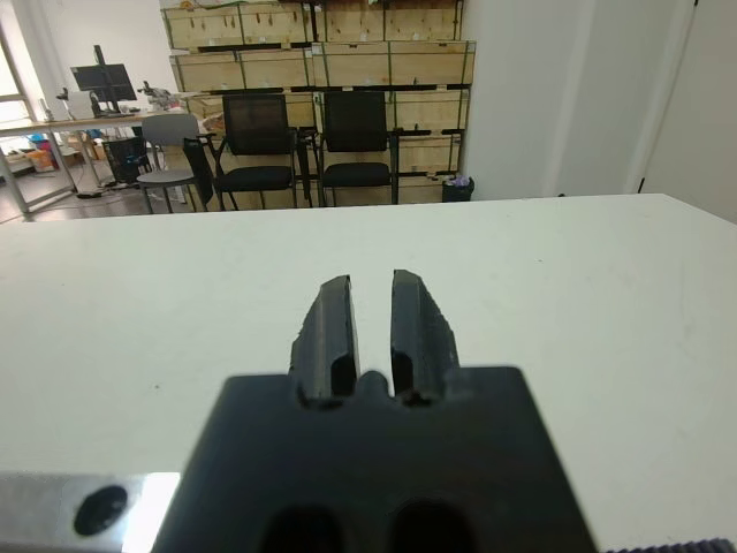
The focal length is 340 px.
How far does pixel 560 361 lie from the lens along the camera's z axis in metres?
0.253

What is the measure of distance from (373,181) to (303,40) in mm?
1009

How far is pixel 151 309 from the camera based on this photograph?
31.7 cm

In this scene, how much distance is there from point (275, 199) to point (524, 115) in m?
1.572

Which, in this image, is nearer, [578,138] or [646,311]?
[646,311]

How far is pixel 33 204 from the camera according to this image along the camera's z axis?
100.12 inches

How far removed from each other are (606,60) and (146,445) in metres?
2.067

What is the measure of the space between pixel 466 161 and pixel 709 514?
2409mm

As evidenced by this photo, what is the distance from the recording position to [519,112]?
1876 mm

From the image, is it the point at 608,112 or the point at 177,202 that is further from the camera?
the point at 177,202

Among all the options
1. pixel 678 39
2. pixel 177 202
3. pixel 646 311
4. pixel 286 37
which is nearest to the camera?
pixel 646 311

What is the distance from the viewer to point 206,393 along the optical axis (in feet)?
0.756

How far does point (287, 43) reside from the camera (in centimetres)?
209.2

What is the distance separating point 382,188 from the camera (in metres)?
2.238

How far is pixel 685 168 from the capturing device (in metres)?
1.499

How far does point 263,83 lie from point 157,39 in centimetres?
160.4

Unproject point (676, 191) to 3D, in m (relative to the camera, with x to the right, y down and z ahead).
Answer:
(1.371, -0.481, 1.561)

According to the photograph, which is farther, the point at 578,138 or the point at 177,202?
the point at 177,202

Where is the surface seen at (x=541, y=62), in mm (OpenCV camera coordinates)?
(801, -1157, 1685)

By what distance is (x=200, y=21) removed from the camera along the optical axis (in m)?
2.015

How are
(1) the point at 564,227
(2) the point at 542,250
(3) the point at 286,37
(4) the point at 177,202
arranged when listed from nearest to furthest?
(2) the point at 542,250
(1) the point at 564,227
(3) the point at 286,37
(4) the point at 177,202

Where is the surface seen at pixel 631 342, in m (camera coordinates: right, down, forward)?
(0.198, 0.037, 0.269)

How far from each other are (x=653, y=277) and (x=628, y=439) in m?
0.237
